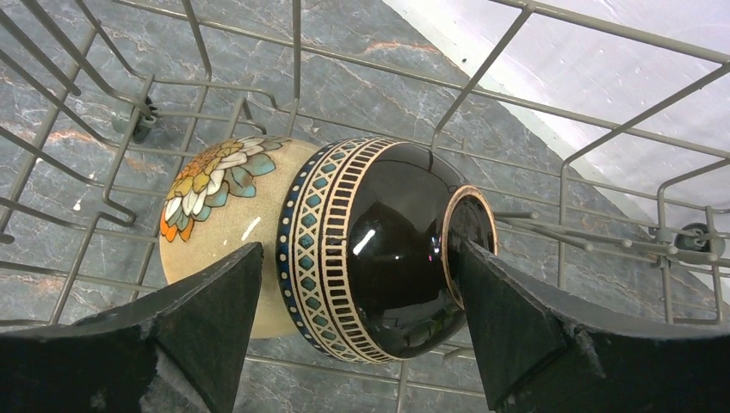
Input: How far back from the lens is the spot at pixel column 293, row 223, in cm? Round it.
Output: 14
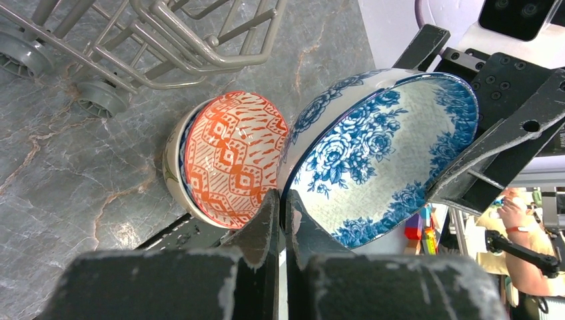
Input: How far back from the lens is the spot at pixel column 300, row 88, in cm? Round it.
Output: 45
